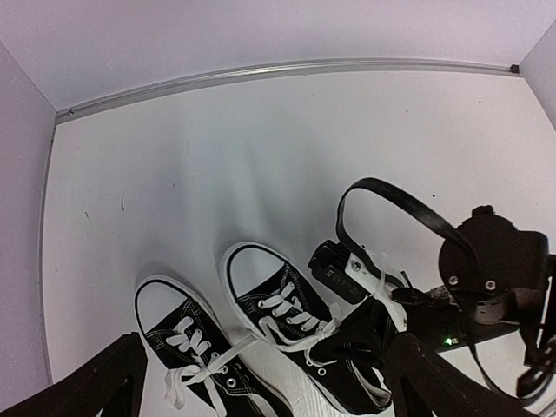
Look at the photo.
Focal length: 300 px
[request] Robot, is the shoe at (274, 301) under 300 millimeters from your finger tips? Reply YES or NO.
[reply] YES
